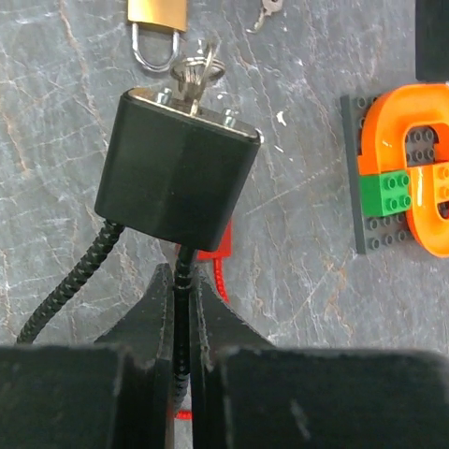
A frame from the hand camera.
The green brick measures 3.6 cm across.
